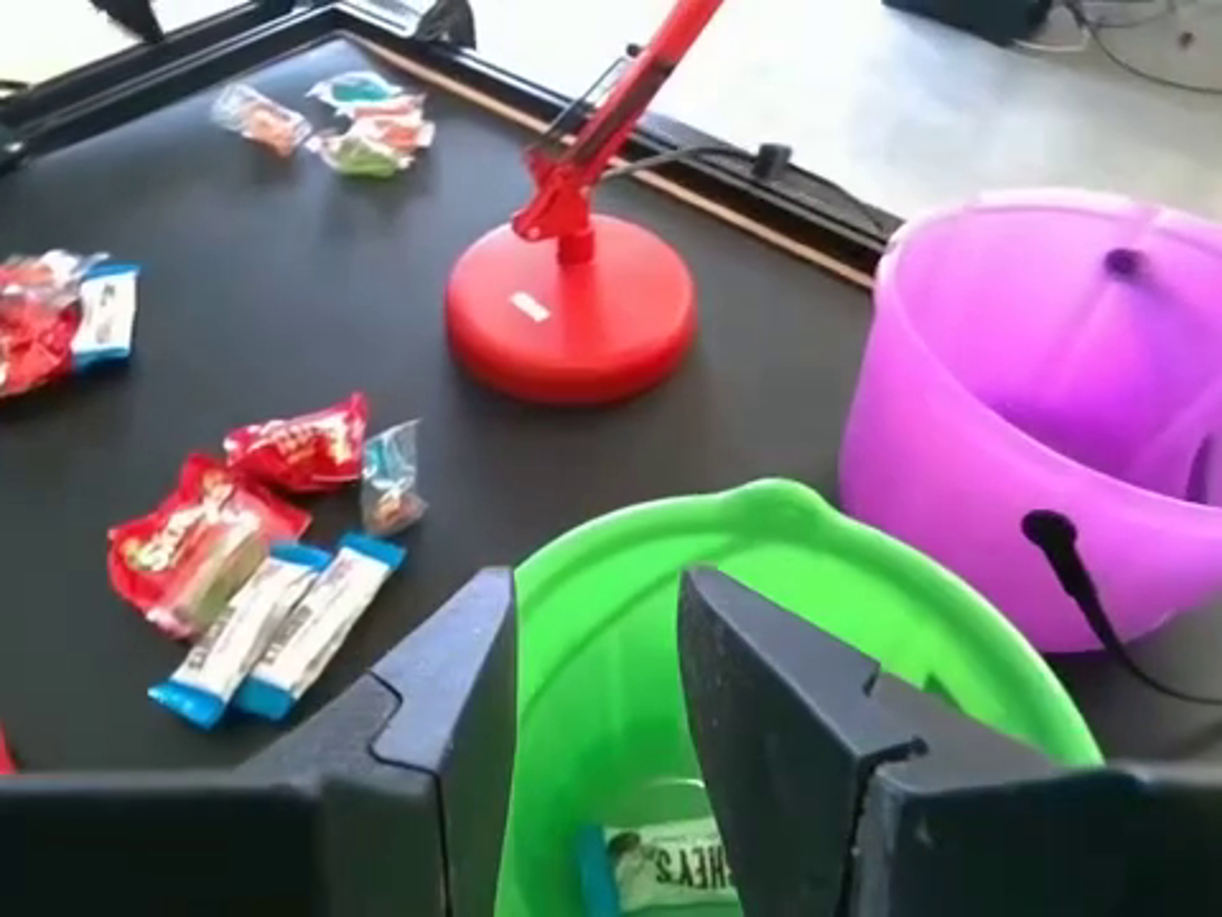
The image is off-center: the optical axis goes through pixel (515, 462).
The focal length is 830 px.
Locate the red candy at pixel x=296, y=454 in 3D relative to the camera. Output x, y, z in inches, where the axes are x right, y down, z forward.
(-4.7, -0.1, 16.4)
